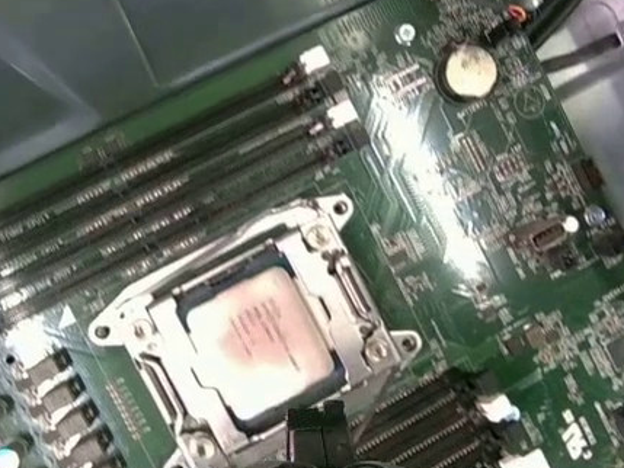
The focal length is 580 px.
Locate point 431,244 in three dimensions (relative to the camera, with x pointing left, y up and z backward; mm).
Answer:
(-44, -4, -217)

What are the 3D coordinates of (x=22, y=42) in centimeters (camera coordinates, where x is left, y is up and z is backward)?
(5.9, 3.9, -11.2)

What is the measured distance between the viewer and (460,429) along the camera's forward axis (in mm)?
214

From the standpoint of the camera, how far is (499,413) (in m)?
0.20

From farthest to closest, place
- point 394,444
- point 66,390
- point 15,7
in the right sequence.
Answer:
point 394,444
point 66,390
point 15,7

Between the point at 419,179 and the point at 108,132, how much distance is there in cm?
11.3

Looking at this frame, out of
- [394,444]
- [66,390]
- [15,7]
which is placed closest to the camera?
[15,7]

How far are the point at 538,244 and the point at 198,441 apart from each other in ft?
0.45

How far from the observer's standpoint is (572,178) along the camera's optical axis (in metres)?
0.23

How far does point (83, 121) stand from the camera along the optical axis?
0.19 m

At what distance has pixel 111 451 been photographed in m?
0.20

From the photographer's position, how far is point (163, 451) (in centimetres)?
20.3

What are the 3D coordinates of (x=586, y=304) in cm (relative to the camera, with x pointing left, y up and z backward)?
(-10.5, -2.7, -22.7)

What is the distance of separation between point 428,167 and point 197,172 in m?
0.09

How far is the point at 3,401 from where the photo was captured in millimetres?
194

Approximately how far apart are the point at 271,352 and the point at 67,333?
0.07 metres

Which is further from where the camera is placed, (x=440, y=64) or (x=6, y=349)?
(x=440, y=64)

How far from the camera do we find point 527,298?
0.22m

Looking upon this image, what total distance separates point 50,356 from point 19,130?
0.08 metres

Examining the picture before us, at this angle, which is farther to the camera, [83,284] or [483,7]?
[483,7]

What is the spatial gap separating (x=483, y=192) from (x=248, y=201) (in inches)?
3.49

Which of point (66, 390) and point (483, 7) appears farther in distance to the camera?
point (483, 7)

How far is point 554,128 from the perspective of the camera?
0.22m
